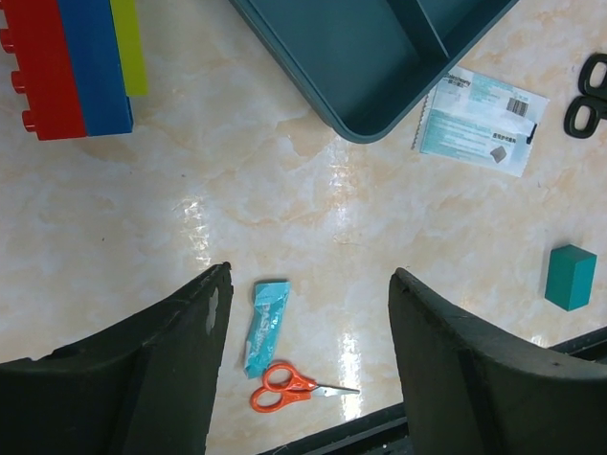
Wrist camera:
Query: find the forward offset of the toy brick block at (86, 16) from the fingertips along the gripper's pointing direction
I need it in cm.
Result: About 9.0 cm.
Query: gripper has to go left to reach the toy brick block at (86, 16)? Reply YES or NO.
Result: YES
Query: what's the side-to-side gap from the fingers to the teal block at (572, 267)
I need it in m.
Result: 0.224 m to the right, more or less.
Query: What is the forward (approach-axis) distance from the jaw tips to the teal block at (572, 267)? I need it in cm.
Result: 11.5 cm more.
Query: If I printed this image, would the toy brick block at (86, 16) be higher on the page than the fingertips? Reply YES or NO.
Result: YES.
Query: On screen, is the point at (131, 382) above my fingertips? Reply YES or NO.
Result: NO.
